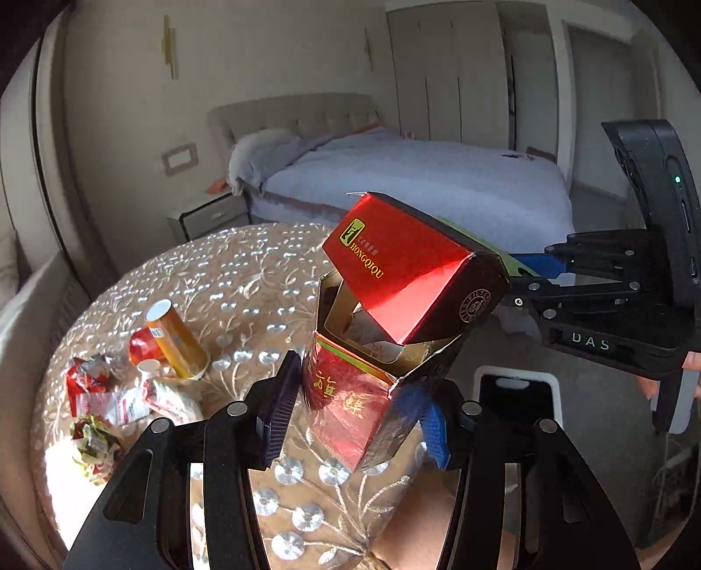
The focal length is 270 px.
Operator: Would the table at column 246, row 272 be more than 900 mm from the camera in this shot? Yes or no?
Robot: no
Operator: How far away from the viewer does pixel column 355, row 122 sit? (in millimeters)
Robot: 2400 mm
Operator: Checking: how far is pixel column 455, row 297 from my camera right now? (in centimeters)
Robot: 6.2 cm
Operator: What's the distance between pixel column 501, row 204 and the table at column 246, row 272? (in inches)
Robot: 29.7 in
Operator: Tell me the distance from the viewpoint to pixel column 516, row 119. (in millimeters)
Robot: 2760 mm
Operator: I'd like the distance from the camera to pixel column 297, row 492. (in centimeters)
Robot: 16.3 cm
